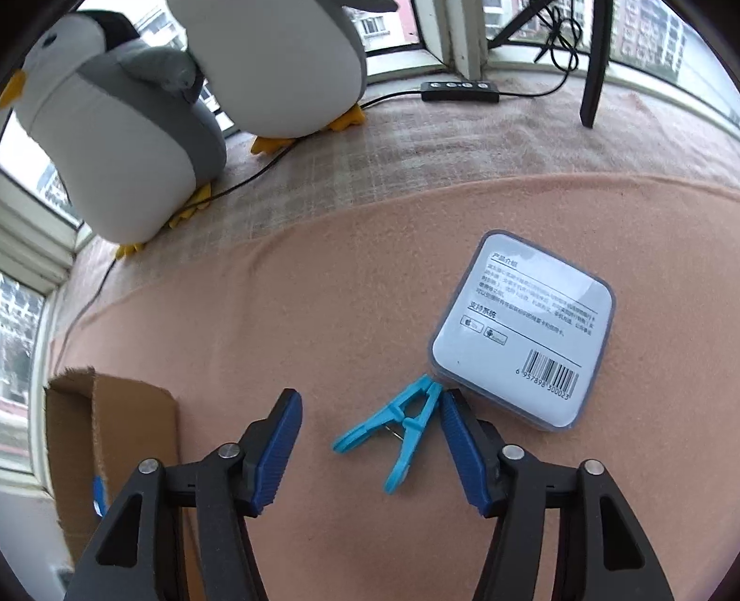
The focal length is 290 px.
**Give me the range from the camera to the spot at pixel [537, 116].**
Somewhere near 17.6cm.

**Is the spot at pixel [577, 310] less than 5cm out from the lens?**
No

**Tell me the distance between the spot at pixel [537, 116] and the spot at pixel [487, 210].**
Straight line: 12.8cm.

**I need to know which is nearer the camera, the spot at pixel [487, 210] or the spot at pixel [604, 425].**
The spot at pixel [604, 425] sits closer.

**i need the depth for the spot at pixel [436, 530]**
Around 9.7cm.

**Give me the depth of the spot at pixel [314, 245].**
The camera is 17.0cm from the spot at pixel [314, 245].

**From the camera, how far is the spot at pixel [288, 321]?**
Depth: 15.5cm.

